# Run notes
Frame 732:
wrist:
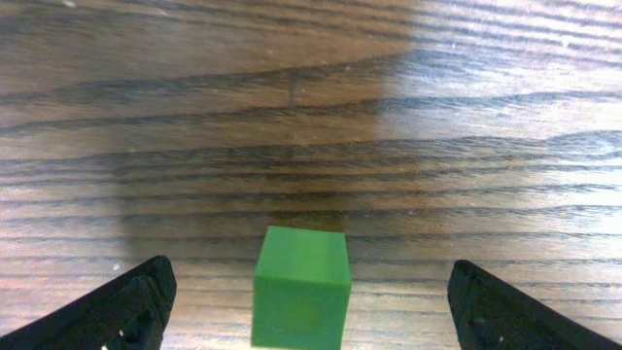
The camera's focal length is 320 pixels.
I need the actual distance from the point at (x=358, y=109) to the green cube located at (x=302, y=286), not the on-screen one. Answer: approx 0.053 meters
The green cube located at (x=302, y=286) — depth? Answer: Looks like 0.084 meters.
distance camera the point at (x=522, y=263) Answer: Around 0.111 meters.
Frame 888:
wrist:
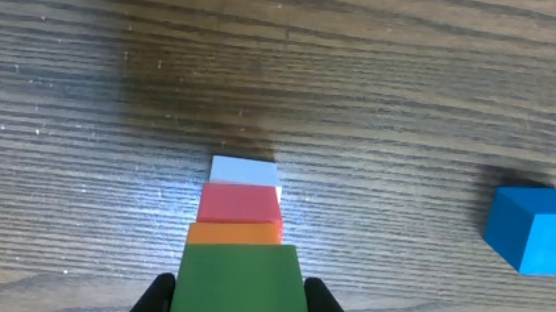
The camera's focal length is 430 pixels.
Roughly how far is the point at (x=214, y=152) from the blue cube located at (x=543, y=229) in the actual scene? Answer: It's about 0.128 meters.
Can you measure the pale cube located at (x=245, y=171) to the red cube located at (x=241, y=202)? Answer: Best guess: 0.034 meters.
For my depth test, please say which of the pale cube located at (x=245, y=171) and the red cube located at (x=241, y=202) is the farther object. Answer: The pale cube sits farther back.
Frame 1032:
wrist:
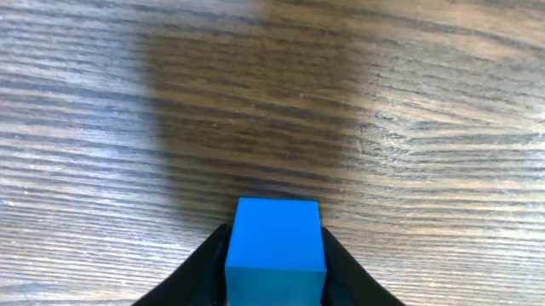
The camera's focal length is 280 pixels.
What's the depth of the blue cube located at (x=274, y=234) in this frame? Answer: It's about 0.079 meters away.
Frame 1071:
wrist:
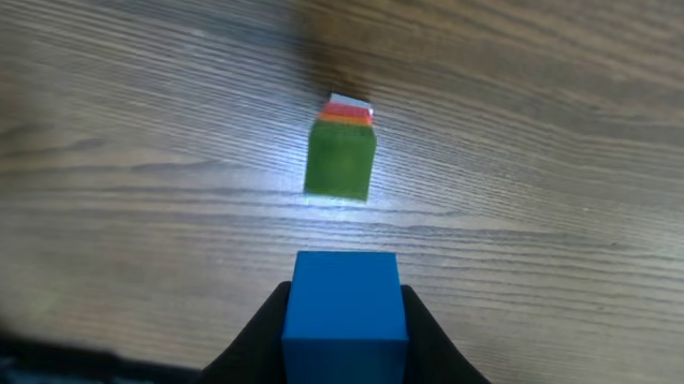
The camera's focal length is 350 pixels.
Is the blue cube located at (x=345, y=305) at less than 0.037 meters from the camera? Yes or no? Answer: no
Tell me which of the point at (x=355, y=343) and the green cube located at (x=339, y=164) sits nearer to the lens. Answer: The point at (x=355, y=343), I think.
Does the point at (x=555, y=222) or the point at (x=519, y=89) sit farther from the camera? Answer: The point at (x=555, y=222) is farther.
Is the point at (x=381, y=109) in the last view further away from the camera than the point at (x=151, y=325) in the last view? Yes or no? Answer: no
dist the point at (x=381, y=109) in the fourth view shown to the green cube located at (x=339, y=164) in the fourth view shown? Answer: I'd say 0.110 meters.
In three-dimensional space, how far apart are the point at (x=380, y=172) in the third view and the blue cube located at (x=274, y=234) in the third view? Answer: I'd say 0.037 meters.
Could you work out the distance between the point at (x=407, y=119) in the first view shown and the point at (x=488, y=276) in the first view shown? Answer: About 0.049 meters.
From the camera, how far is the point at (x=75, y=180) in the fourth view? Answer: Estimated at 0.251 meters.
